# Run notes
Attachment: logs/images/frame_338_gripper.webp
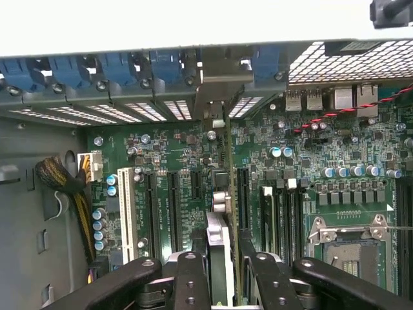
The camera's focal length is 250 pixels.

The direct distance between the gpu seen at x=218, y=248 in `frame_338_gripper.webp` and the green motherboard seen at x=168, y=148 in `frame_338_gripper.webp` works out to 117 millimeters.
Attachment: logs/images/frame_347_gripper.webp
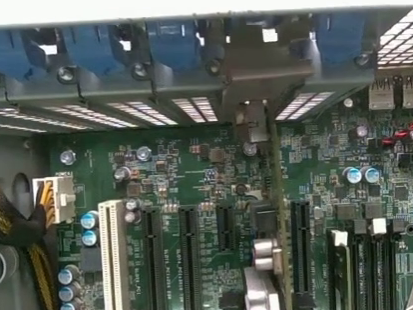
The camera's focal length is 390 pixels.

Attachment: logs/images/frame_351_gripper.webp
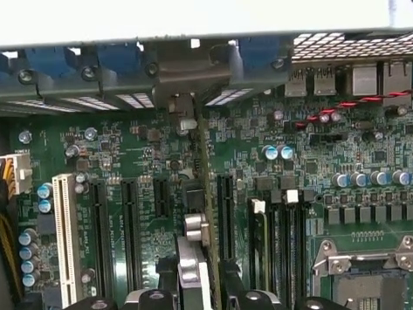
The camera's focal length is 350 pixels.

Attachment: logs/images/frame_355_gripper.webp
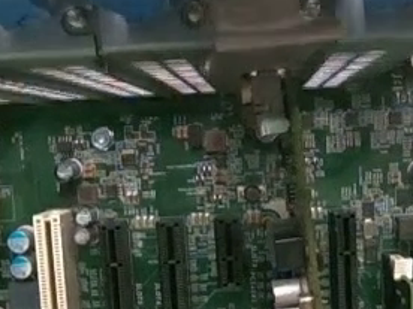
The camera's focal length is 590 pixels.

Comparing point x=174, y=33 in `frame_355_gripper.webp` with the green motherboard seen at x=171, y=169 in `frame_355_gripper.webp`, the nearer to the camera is point x=174, y=33 in `frame_355_gripper.webp`.
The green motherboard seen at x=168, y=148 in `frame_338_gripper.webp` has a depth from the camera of 226 millimeters.
